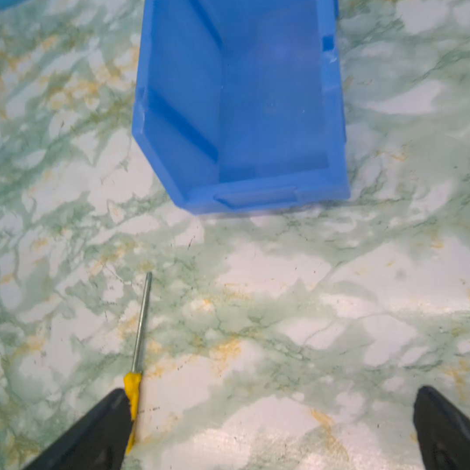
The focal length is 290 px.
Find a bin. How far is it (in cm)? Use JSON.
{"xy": [178, 71], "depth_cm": 27.2}
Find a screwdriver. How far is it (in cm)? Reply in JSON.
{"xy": [139, 340], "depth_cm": 30.2}
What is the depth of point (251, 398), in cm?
25.8
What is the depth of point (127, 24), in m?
0.416
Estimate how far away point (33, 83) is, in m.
0.459
